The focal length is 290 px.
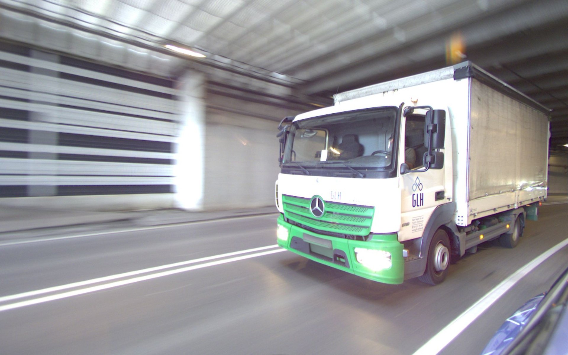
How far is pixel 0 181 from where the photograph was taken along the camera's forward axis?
777 centimetres

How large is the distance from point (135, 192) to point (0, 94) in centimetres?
424

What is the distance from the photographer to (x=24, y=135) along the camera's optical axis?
808 cm

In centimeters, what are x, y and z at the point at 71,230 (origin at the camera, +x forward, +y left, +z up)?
(705, 502, -129)

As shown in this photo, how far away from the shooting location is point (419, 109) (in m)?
3.61

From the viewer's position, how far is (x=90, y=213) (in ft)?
25.9

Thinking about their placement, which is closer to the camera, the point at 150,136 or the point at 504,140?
the point at 504,140

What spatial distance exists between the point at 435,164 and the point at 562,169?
3668 cm

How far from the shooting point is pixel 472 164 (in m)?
4.26

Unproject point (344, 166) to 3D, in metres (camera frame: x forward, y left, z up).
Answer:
(4.05, -0.88, 0.10)

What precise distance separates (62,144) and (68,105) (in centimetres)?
114

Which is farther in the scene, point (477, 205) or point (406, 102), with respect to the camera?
point (477, 205)

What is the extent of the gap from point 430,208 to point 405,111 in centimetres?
126

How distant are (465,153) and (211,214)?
7.23m

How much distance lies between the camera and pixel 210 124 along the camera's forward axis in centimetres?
1008

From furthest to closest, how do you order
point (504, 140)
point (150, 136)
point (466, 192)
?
point (150, 136) → point (504, 140) → point (466, 192)

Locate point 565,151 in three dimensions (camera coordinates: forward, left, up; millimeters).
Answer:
(29254, -28383, 2216)

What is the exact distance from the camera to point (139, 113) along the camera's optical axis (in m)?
10.1

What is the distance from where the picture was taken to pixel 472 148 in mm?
4221

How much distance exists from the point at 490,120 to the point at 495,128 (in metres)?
0.29

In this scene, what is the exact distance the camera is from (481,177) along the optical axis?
4.41 meters

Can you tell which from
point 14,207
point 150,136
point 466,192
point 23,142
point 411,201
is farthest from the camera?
point 150,136
